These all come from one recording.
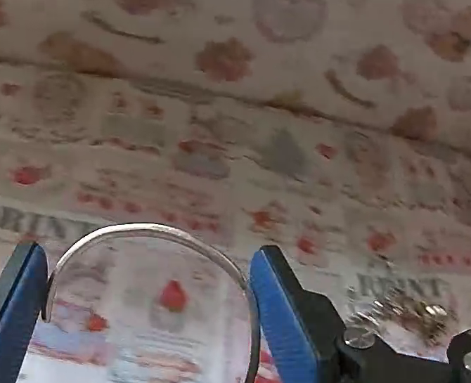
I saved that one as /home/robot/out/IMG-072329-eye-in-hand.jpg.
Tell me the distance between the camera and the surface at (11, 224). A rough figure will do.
About 16 cm.
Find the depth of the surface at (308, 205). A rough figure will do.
About 21 cm.
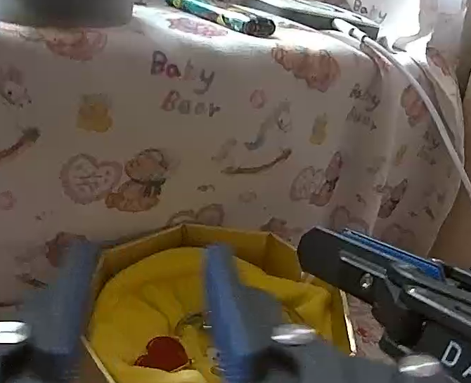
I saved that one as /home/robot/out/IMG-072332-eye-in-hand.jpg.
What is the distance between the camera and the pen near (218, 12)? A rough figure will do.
About 22 cm.
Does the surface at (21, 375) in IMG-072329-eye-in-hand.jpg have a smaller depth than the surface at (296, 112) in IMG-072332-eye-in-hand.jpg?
Yes.
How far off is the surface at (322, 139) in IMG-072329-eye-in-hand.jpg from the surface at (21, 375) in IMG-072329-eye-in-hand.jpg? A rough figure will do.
About 19 cm.
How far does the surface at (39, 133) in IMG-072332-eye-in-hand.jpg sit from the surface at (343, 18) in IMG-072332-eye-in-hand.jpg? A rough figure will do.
About 21 cm.
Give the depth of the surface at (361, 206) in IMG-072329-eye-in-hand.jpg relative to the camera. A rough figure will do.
About 22 cm.
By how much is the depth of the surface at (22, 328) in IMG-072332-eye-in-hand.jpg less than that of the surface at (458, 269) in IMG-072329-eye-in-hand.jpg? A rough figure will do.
15 cm.
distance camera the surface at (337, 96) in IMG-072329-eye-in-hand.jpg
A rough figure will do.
About 24 cm.
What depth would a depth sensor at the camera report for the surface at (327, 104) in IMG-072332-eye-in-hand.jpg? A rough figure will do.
About 24 cm.
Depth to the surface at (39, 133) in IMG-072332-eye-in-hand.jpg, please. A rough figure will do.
About 16 cm.
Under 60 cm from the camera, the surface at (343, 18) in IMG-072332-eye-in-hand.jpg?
Yes.
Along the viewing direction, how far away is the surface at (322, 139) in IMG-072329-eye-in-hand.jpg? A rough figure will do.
About 24 cm.
